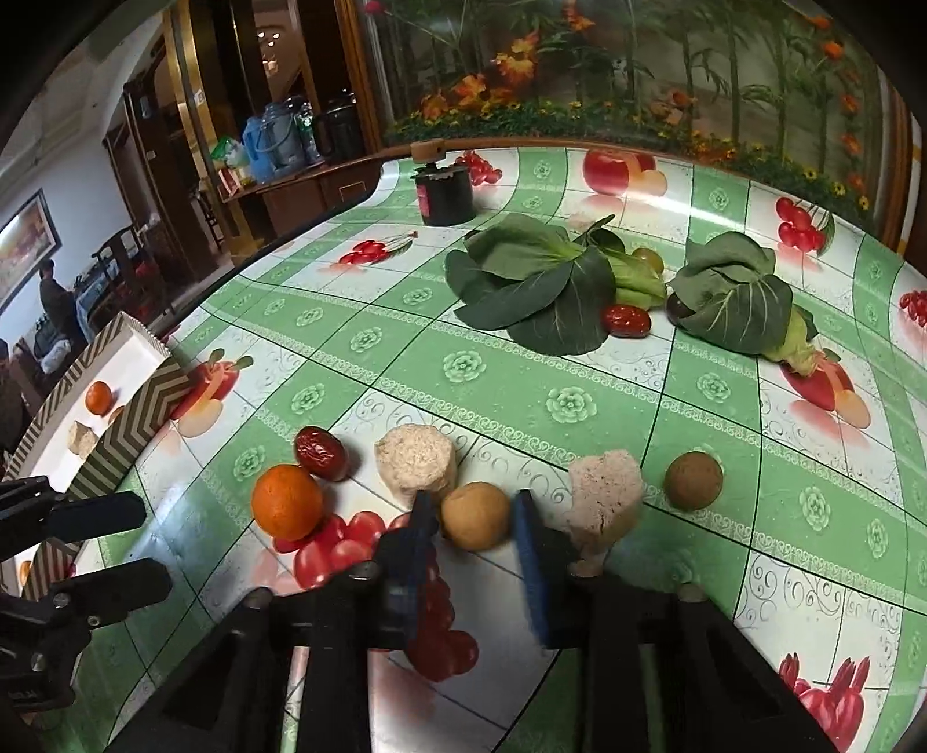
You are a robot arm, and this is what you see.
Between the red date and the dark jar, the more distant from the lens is the dark jar.
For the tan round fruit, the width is 2.3 cm.
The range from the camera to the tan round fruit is 11.0 cm.
